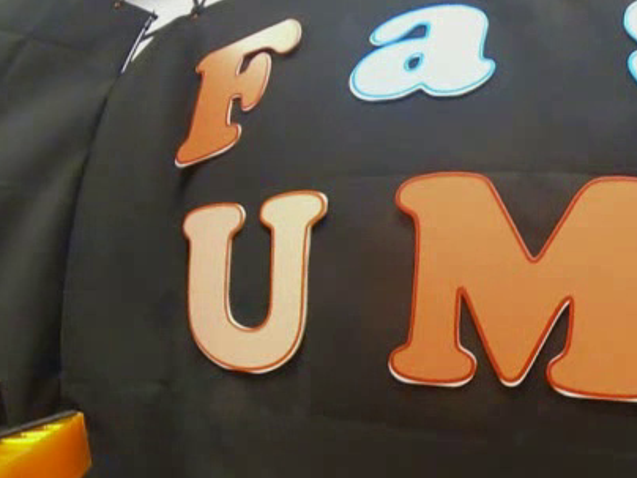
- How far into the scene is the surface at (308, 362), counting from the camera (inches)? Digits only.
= 27.4
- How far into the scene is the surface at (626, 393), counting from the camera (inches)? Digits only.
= 18.6
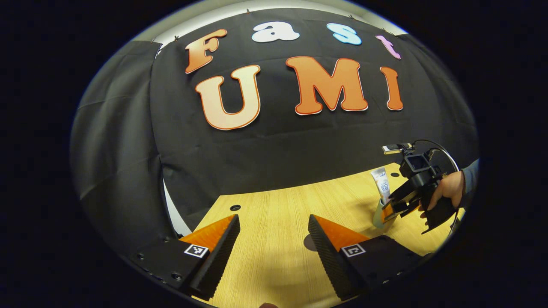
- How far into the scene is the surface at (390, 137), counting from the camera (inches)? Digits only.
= 25.6
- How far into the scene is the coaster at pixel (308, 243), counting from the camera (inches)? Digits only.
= 13.7
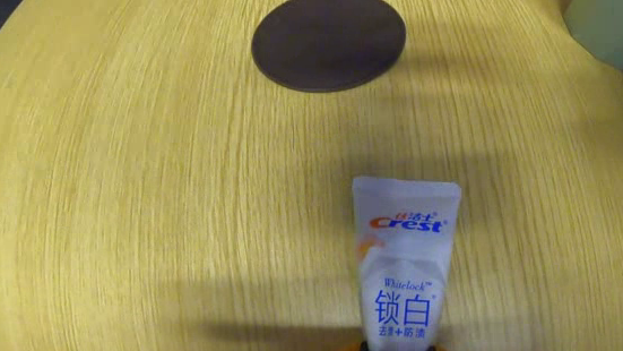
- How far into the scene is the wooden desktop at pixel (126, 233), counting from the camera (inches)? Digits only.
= 8.1
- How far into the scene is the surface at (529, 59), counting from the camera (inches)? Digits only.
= 7.9
